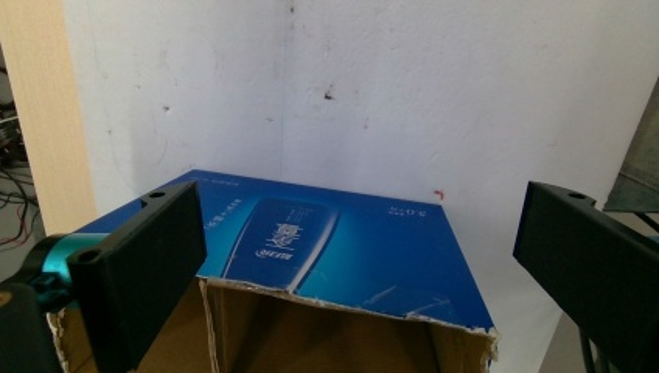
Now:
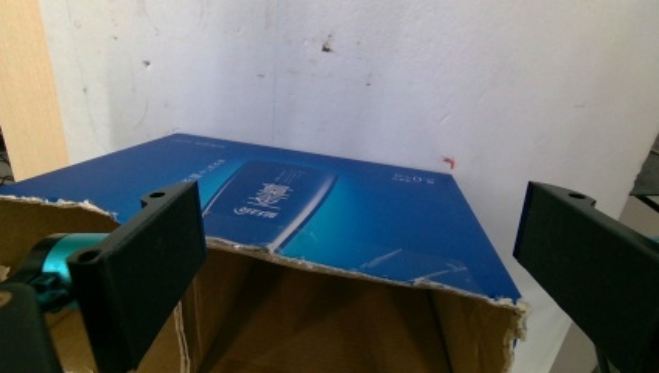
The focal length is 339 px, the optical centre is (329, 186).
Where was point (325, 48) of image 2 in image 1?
[327, 96]
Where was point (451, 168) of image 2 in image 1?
[441, 199]
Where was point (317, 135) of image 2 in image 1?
[321, 171]
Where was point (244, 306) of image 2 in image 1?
[259, 328]
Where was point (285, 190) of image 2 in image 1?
[296, 230]
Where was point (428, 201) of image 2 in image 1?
[419, 235]
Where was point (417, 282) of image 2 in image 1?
[408, 316]
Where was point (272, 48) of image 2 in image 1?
[280, 96]
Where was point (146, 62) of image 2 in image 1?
[166, 108]
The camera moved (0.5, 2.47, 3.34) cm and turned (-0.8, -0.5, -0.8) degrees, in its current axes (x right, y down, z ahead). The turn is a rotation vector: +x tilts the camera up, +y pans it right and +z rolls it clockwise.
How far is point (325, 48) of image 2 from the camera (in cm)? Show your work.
In image 1: (327, 96)
Lens distortion: small
Corrected for the turn = (327, 96) rotated by (0.8, 0.5, 0.8) degrees = (331, 91)
Shift in y = 91 - 48 = 43 px
Pixels from centre = 91 - 186 = -95 px
Depth = (focal length × move down - pixels from centre × move ahead) / shift = (339 × 2.47 - (-95) × 3.34) / 43 = (837.33 - (-317.3)) / 43 = 1154.63 / 43 = 26.9 cm
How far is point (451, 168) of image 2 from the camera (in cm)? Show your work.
In image 1: (441, 199)
Lens distortion: small
Corrected for the turn = (441, 199) rotated by (0.8, 0.5, 0.8) degrees = (444, 196)
Shift in y = 196 - 168 = 28 px
Pixels from centre = 196 - 186 = 10 px
Depth = (focal length × move down - pixels from centre × move ahead) / shift = (339 × 2.47 - 10 × 3.34) / 28 = (837.33 - 33.4) / 28 = 803.93 / 28 = 28.7 cm
